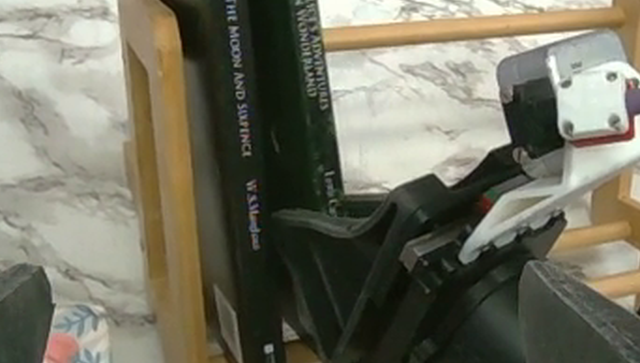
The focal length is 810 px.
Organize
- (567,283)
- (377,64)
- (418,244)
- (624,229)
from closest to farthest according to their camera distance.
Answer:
(567,283) < (418,244) < (624,229) < (377,64)

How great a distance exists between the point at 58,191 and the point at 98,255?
0.053 meters

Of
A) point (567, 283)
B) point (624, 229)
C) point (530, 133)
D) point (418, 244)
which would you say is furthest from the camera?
point (624, 229)

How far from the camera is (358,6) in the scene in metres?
0.679

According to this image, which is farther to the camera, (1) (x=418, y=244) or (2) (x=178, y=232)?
(2) (x=178, y=232)

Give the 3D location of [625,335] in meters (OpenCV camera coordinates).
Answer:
(0.040, 0.020, 0.105)

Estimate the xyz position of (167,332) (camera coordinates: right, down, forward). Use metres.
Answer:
(-0.082, 0.081, 0.436)

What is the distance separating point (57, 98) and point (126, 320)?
0.564ft

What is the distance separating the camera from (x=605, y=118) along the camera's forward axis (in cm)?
24.6

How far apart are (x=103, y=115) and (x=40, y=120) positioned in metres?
0.043

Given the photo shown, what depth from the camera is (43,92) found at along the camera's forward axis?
0.576m

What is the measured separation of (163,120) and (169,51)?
0.100 ft

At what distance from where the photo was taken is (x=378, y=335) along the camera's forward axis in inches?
12.38

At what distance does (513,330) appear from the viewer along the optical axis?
0.281 m

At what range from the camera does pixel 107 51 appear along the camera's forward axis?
0.603m

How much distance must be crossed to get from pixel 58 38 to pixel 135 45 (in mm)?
253

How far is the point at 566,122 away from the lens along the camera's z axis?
0.240 m

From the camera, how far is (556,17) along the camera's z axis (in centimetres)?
54.7

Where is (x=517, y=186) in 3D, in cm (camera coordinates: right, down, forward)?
(6.7, 0.2, 27.6)

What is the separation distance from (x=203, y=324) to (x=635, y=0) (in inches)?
14.73

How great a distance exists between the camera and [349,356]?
32.9 centimetres

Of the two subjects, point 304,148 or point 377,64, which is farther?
point 377,64

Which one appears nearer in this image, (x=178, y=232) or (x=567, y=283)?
(x=567, y=283)
